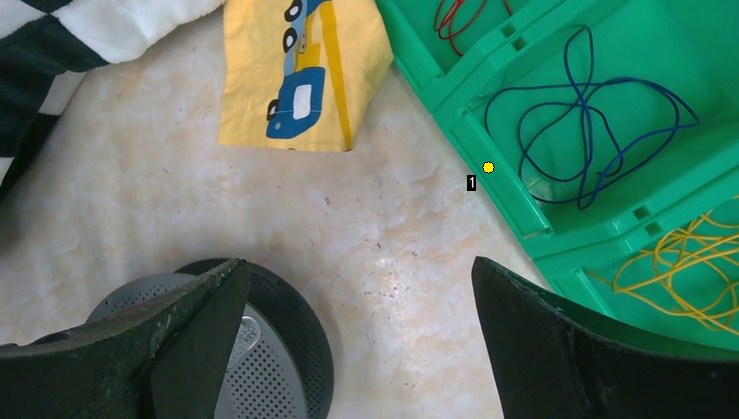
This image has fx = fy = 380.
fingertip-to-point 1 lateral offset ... 83 millimetres to the right
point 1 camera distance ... 250 millimetres
